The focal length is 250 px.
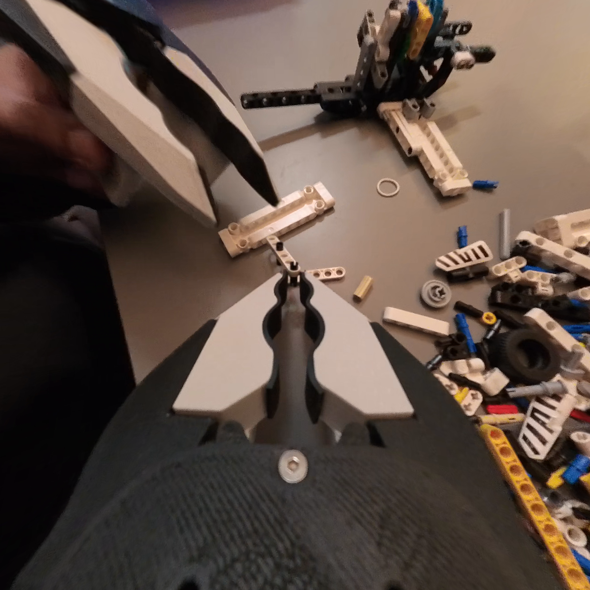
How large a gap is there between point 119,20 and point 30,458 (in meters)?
0.225

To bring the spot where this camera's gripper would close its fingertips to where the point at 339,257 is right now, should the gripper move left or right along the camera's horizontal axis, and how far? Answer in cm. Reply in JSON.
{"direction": "right", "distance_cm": 3.2}

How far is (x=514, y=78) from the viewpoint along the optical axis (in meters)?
0.226

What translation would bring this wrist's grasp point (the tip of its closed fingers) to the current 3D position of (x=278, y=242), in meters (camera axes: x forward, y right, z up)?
(0.016, -0.011, 0.021)

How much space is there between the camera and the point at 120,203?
128 mm

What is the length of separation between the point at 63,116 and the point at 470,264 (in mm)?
241

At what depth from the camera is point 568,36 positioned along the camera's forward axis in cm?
23.9

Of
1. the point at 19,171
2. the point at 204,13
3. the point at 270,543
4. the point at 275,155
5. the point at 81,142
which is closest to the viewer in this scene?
the point at 270,543

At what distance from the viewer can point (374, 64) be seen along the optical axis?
191mm

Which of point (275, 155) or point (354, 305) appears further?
point (275, 155)

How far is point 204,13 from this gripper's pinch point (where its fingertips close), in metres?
0.354

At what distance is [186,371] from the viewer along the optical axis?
74 mm

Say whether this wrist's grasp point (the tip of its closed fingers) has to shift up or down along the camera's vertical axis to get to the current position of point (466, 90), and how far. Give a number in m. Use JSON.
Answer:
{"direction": "up", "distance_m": 0.172}

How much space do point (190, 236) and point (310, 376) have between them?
6.38 inches

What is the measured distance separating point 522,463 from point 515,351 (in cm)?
5.9

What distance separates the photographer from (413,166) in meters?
0.201

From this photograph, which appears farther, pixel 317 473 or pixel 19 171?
pixel 19 171

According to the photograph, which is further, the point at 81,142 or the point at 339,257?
the point at 339,257

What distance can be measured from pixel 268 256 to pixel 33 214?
164 millimetres

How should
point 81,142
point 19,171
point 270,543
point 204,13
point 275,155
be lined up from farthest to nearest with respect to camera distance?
point 204,13 > point 275,155 > point 19,171 > point 81,142 > point 270,543

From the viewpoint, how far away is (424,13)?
6.67 inches

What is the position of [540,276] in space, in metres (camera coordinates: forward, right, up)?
(0.157, 0.156, 0.012)

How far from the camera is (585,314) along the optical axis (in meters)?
0.148

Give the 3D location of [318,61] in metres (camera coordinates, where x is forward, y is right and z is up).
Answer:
(0.249, 0.023, 0.235)

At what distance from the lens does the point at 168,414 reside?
6.3cm

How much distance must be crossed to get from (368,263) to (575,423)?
140 millimetres

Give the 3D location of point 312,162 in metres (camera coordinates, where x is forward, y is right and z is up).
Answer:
(0.209, 0.015, 0.112)
